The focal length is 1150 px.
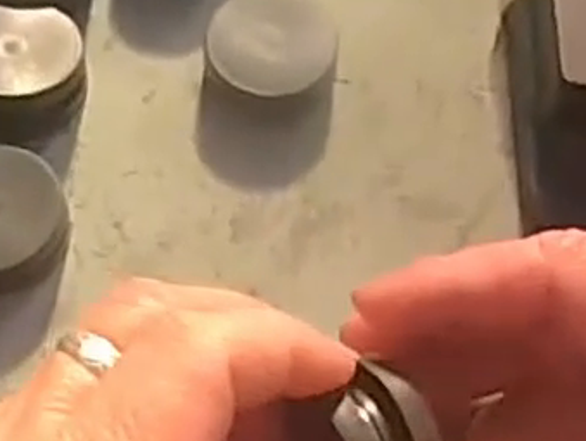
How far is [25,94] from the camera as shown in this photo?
276 millimetres

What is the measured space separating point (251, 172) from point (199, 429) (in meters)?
0.11

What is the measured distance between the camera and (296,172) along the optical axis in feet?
0.94

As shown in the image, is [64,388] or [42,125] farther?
[42,125]

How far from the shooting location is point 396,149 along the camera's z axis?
29.0 cm

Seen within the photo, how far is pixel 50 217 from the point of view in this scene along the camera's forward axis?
266 millimetres

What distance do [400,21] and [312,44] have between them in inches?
1.18

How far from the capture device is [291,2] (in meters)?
0.29

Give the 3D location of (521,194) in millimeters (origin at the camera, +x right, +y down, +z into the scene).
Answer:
(54, -6, 282)

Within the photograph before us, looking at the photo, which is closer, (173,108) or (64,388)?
(64,388)

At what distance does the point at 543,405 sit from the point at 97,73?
0.14m

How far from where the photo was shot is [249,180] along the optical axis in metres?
0.28

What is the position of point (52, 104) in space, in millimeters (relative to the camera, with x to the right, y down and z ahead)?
(-59, -29, 280)

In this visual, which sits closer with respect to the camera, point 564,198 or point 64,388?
point 64,388

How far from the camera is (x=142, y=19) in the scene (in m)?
0.30

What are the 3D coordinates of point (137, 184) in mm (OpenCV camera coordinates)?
(-38, -9, 283)

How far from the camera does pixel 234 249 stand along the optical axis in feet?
0.91

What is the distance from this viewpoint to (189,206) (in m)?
0.28

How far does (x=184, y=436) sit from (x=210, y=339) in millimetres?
17

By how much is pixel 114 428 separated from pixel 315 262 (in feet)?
0.33

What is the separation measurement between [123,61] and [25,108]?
1.31 inches
